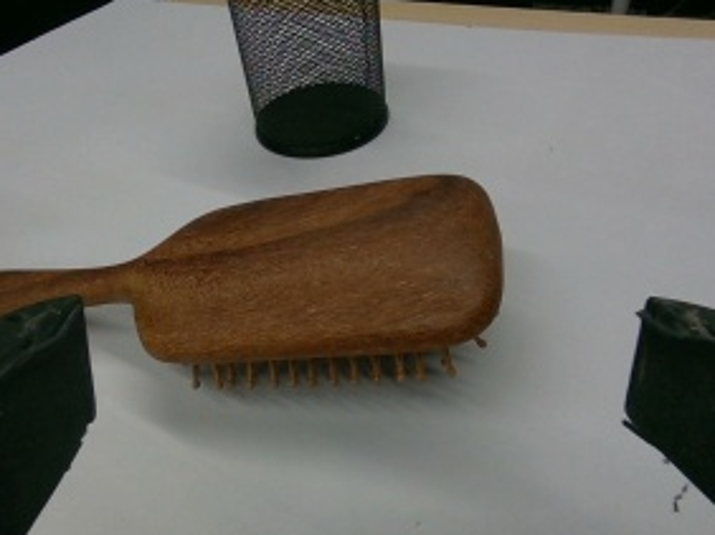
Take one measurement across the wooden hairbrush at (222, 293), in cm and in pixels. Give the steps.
True size ≈ 6.7 cm
Edges: (211, 213), (235, 381)
Size in pixels = √((235 − 211)² + (381 − 213)²) = 170 px
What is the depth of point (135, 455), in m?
0.194
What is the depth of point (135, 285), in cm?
20.7
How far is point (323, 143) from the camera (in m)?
0.310
